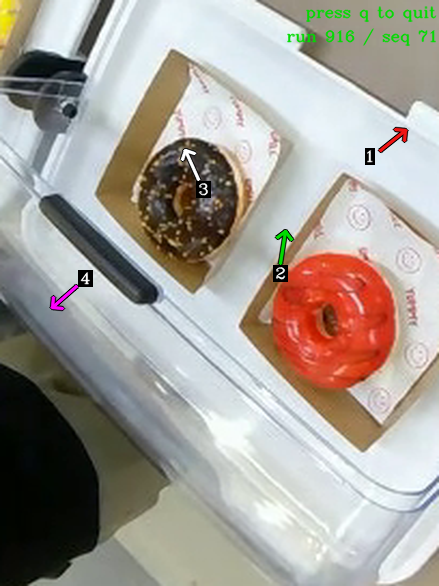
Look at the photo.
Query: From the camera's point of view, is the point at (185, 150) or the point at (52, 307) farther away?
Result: point at (185, 150)
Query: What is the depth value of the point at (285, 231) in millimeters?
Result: 565
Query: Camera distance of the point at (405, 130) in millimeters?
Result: 496
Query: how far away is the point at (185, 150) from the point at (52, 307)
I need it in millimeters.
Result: 184
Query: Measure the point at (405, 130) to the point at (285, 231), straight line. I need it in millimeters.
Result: 119
